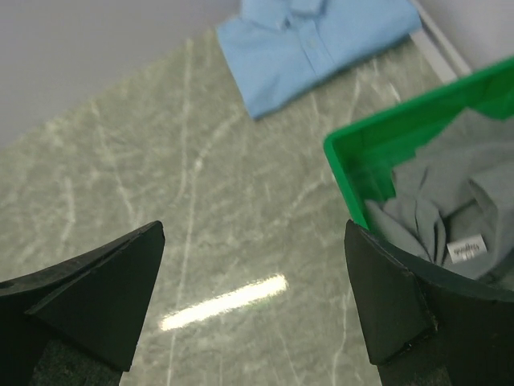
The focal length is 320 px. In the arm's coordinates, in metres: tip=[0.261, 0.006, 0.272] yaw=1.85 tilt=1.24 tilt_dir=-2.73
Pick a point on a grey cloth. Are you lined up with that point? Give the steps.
Grey cloth: at (454, 189)
Spot straight below the gripper: (336, 275)
Error right in the image ≈ 0.136 m
Error up in the image ≈ 0.081 m
Image right, in the arm's axes = (cos(yaw), sin(yaw)) = (cos(1.85), sin(1.85)) = (-0.276, 0.961)
Image up, in the arm's axes = (-sin(yaw), cos(yaw)) = (-0.961, -0.276)
Move = error right * image right + error up * image up = 0.136 * (-0.276, 0.961) + 0.081 * (-0.961, -0.276) = (-0.115, 0.108) m
New position = tip + move = (0.261, 0.006) + (-0.115, 0.108) = (0.146, 0.114) m
Length of the move = sqrt((-0.115)^2 + 0.108^2) = 0.158 m
Lined up (within 0.02 m)? 0.158 >= 0.02, so no
